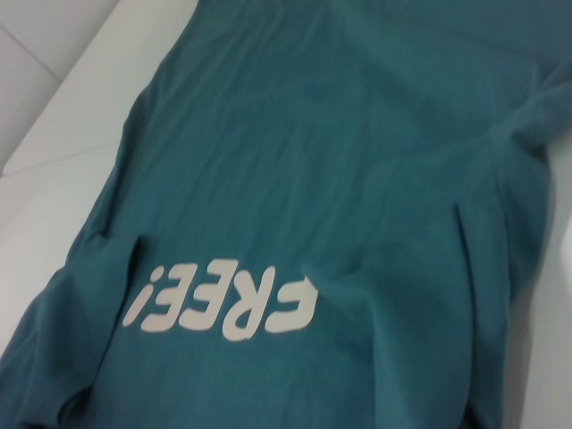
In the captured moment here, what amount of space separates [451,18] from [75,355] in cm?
37.0

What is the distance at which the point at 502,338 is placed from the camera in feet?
0.783

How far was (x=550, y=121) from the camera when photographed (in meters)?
0.281

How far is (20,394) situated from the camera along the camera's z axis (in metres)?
0.414

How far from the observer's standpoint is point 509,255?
0.257 m

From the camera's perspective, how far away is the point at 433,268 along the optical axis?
10.57 inches

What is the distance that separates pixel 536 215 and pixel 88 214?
45.5 centimetres

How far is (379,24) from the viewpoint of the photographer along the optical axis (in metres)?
0.446

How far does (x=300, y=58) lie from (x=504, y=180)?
0.890 feet

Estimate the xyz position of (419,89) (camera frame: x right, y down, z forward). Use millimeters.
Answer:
(86, -86, 368)

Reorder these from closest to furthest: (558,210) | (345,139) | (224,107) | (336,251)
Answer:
(558,210) → (336,251) → (345,139) → (224,107)

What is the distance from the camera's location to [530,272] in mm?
249

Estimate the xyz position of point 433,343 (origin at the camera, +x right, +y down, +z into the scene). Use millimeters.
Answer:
(65, 57, 248)

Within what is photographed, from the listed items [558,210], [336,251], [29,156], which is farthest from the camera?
[29,156]

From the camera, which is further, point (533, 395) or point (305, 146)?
point (305, 146)

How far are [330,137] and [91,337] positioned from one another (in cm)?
23.6

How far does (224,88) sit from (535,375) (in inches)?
16.31

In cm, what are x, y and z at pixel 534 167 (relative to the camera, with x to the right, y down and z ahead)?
(12.1, -2.5, 27.2)

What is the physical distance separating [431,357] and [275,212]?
169 mm

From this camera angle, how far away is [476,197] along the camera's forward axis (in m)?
0.279

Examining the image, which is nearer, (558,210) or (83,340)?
(558,210)

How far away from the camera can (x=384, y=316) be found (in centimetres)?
26.5
